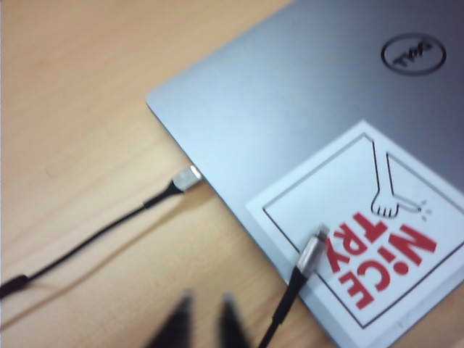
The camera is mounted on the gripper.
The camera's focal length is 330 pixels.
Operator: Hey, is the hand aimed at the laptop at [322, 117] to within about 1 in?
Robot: No
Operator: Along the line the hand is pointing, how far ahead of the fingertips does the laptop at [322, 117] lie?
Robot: Approximately 5.4 in
